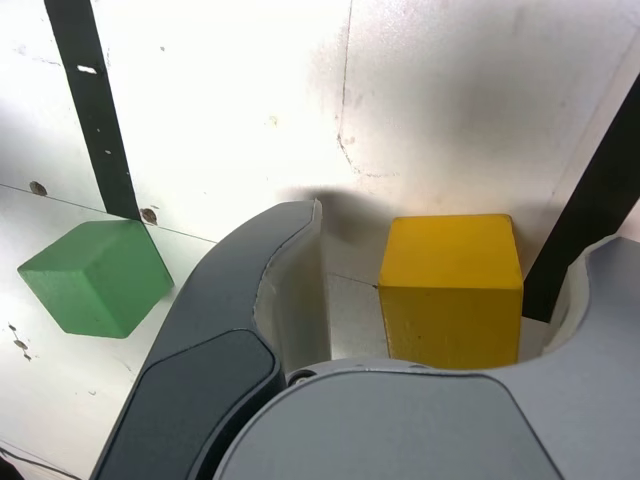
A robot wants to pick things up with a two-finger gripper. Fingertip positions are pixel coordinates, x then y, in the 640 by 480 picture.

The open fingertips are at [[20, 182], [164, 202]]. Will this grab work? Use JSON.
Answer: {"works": false, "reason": "misses"}

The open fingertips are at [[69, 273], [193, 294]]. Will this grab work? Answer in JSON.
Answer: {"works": true}

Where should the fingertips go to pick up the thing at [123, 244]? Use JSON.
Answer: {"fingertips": [[48, 195], [163, 324]]}

